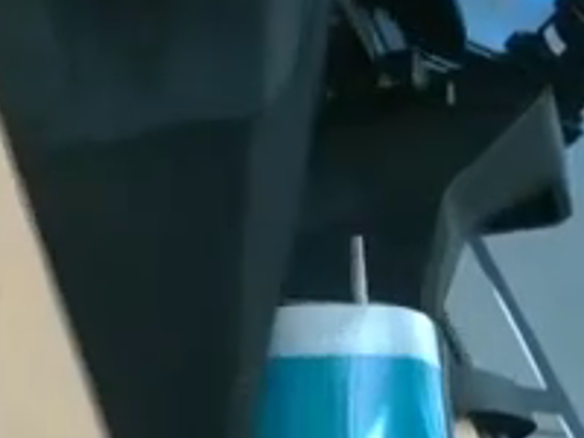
Question: What depth would a depth sensor at the camera report for the spot at pixel <147, 325>?
A. 1.7 inches
B. 3.6 inches
C. 0.8 inches
D. 7.5 inches
Answer: B

Question: How far off is the spot at pixel <381, 138> from whoever took this picture?
A. 3.7 inches
B. 6.1 inches
Answer: B

Question: Answer this for the image: the spot at pixel <337, 127> closer to the camera than the spot at pixel <567, 354>?
A. Yes
B. No
Answer: A

Question: Which is further into the scene, the spot at pixel <313, 191> or the spot at pixel <579, 240>?
A. the spot at pixel <579, 240>
B. the spot at pixel <313, 191>
Answer: A

Question: From where this photo was taken, how far away is the spot at pixel <582, 386>?
A. 359.9 inches
B. 180.2 inches
C. 90.2 inches
Answer: C

Question: how far away is the spot at pixel <313, 191> from the spot at pixel <579, 240>
A. 219.5 inches
B. 113.2 inches
Answer: B

